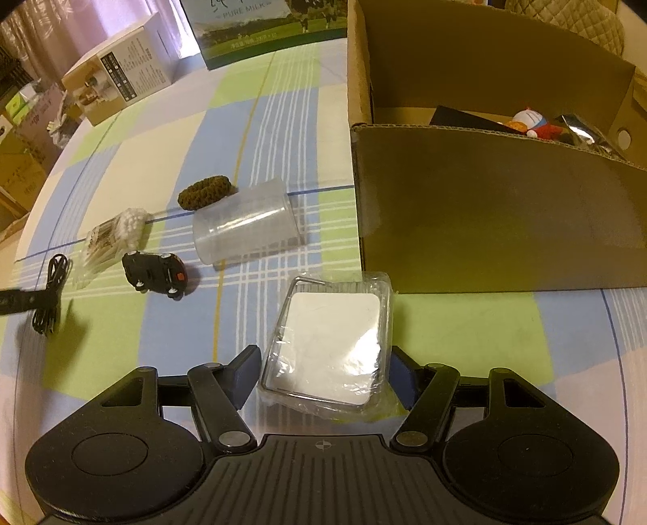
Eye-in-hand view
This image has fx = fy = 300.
Operator: how far away is the point at 134,349 from the point at 324,112
[cm]
Robot: Approx. 28.6 cm.
Operator: Tell me if the point at 324,112 is farther away than the point at 160,236.
Robot: Yes.
Operator: Tell me the distance from the viewpoint to the point at 322,327. [cm]
Robot: Approx. 13.0 cm.
Operator: I wonder if the point at 237,391 is further away from the camera than the point at 134,349.
Robot: No.
Operator: Does the point at 96,392 fall at a range of less than 11 cm from the camera?
Robot: No.
Operator: How far into the scene is the point at 498,184, counting from the camera? [cm]
Robot: Approx. 8.9 cm.
